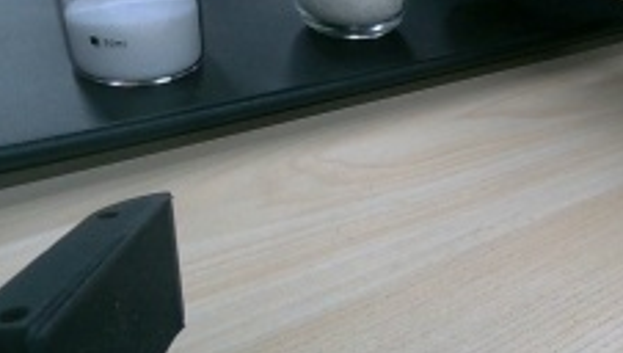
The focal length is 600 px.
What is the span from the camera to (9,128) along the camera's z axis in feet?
0.75

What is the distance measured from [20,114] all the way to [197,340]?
129 millimetres

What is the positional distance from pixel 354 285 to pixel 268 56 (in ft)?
0.47

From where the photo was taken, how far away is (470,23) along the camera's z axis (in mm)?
322

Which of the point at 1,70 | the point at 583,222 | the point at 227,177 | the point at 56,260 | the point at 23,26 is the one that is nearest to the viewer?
the point at 56,260

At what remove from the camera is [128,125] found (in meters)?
0.22

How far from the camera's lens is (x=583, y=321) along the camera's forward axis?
162 millimetres

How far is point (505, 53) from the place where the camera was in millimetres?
287

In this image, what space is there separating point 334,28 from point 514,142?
10.6cm

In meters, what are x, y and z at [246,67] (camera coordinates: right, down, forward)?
(-0.028, -0.049, 0.274)

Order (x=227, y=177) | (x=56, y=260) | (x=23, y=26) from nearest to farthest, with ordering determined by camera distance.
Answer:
1. (x=56, y=260)
2. (x=227, y=177)
3. (x=23, y=26)

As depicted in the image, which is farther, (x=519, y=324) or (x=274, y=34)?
(x=274, y=34)

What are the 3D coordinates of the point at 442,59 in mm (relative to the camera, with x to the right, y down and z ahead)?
(61, -54, 272)

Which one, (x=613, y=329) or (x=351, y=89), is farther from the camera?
(x=351, y=89)

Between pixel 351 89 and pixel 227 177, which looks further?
pixel 351 89

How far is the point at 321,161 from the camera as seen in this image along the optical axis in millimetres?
228

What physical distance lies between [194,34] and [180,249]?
110 mm

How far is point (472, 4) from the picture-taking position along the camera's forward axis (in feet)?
1.13

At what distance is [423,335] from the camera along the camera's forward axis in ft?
0.52

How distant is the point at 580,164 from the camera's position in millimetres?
227

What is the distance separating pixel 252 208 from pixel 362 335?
0.07 meters

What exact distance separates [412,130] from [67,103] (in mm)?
137

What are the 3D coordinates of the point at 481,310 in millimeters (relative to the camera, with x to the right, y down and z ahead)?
(48, 38, 166)
